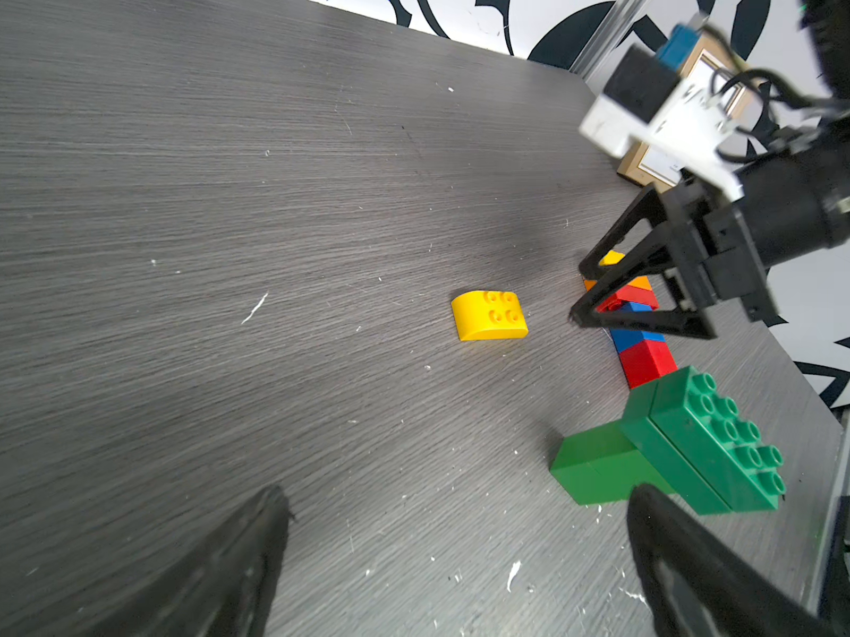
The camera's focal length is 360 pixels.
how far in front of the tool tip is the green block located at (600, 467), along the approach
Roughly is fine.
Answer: Around 9 cm
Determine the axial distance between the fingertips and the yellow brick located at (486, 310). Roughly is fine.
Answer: Around 18 cm
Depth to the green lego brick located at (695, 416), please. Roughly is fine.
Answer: Around 17 cm
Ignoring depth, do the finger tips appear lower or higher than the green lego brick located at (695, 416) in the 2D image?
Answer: Lower
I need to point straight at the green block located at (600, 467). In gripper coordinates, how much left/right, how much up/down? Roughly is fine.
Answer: 9 cm to the right and 9 cm down
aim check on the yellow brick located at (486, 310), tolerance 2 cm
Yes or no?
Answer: No
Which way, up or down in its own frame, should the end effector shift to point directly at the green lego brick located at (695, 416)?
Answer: Down
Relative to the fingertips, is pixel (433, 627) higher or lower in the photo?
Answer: Lower
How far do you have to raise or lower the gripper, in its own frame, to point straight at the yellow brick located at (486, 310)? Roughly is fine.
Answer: 4 cm down
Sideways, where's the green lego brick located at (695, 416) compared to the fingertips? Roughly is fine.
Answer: 12 cm to the right
